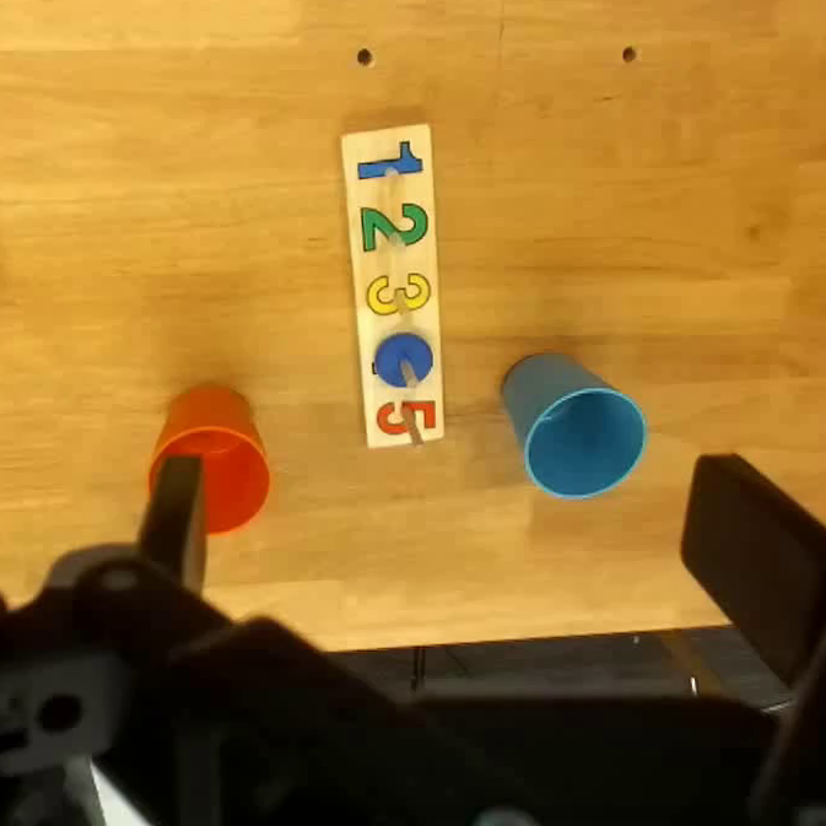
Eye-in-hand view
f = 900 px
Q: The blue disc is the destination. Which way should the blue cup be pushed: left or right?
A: left
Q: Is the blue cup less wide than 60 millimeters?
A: nope
